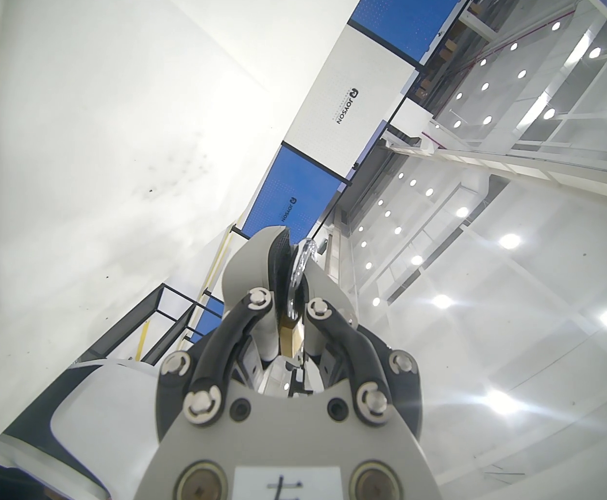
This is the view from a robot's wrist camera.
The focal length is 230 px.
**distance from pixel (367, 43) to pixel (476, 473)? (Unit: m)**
8.81

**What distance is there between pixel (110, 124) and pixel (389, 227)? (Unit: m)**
10.18

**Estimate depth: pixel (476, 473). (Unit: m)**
5.15

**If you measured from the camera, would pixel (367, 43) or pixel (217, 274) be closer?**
pixel (367, 43)

